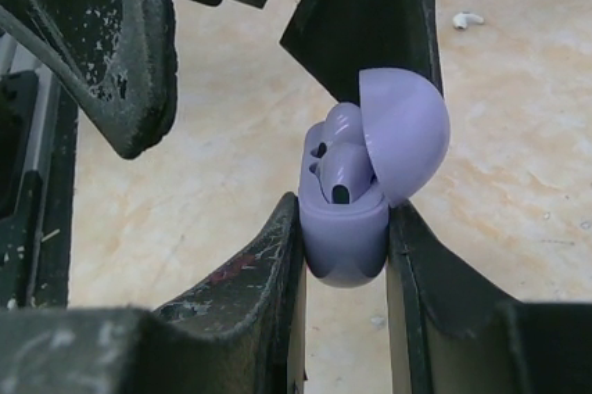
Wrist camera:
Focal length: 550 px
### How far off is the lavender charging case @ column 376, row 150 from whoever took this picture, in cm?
11.5 cm

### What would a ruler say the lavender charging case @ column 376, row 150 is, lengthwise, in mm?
49 mm

